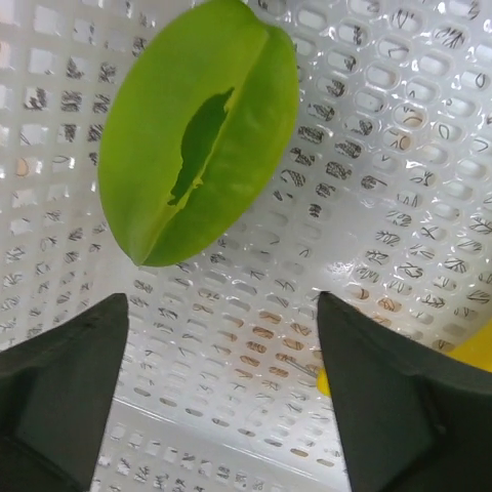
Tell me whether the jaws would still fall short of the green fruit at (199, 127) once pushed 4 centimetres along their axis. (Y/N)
N
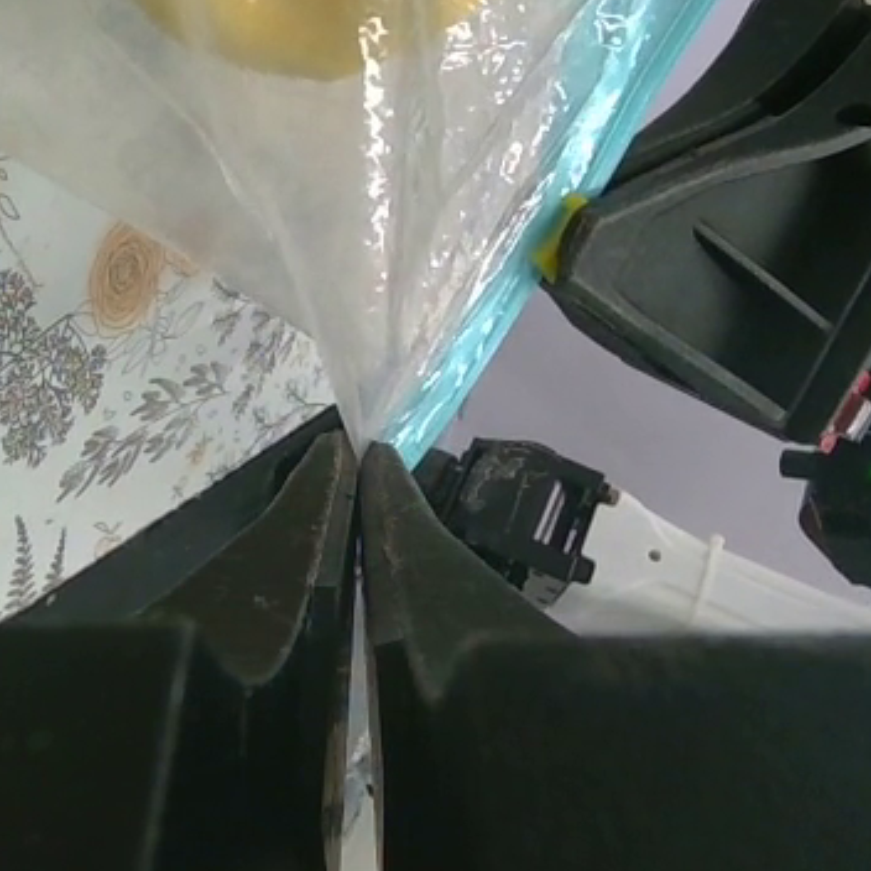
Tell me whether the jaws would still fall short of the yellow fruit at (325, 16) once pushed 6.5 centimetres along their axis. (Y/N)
N
